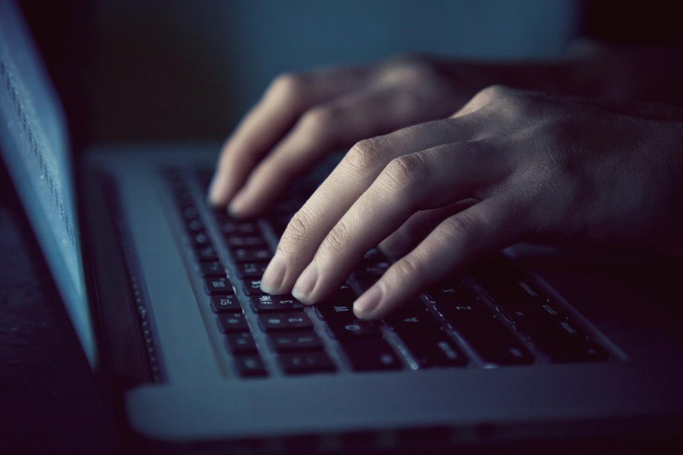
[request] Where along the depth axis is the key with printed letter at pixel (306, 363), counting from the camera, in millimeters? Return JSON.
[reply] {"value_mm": 301}
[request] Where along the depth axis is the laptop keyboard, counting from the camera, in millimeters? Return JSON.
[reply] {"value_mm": 323}
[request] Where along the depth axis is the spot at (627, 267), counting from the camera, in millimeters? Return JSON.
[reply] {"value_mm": 386}
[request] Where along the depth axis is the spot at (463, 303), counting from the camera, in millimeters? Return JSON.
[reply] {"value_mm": 341}
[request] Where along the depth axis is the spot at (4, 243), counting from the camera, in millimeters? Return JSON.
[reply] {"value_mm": 420}
